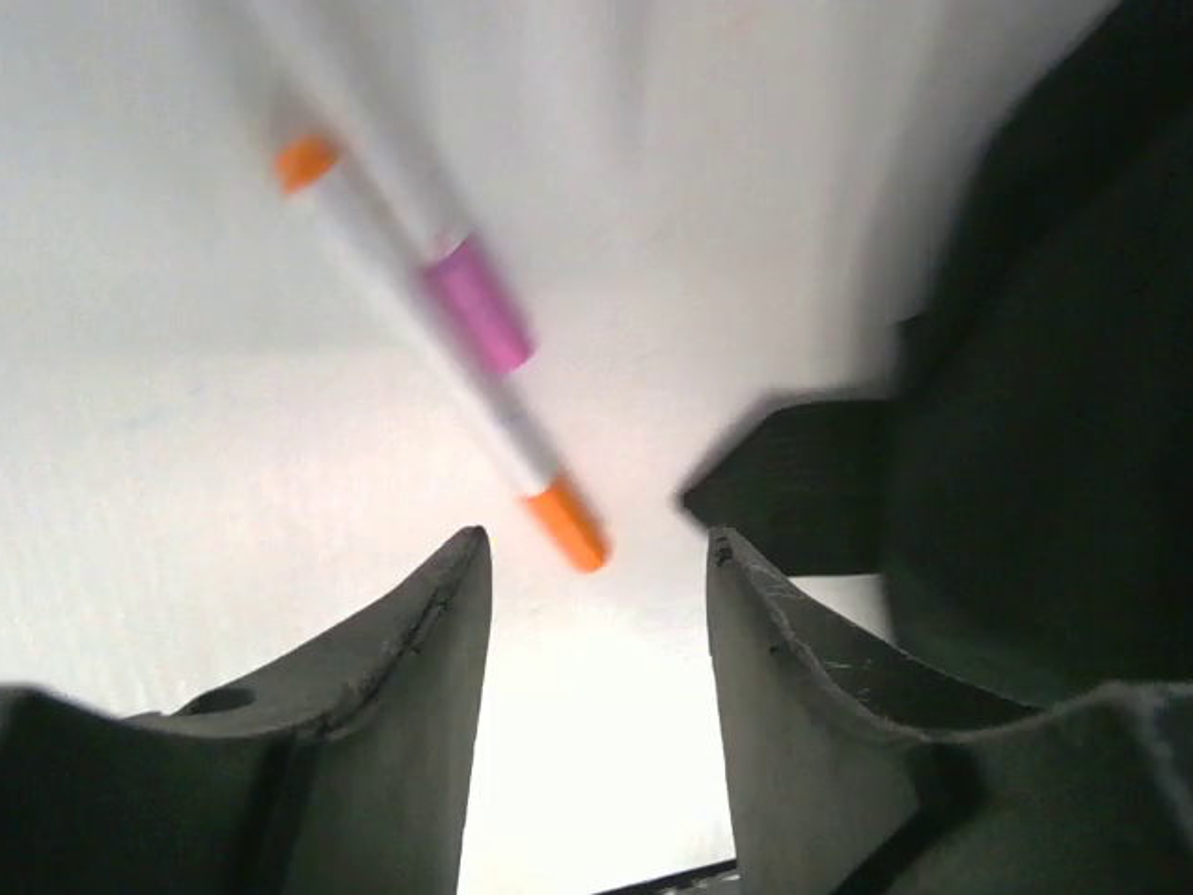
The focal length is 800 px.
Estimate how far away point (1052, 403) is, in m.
0.171
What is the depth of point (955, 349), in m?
0.189
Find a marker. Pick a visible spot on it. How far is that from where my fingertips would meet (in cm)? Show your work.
Where the fingertips would meet: at (597, 546), depth ≈ 14.9 cm
Marker: at (325, 185), depth ≈ 15.8 cm
Ahead = object depth - fingertip depth = 15.8 - 14.9 = 0.9 cm
Right of the fingertips ≈ -5.4 cm
Down from the fingertips ≈ -7.0 cm
Total distance = √(ahead² + right² + down²) = √(0.9² + (-5.4)² + (-7.0)²) = 8.9 cm
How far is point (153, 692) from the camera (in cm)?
19.9
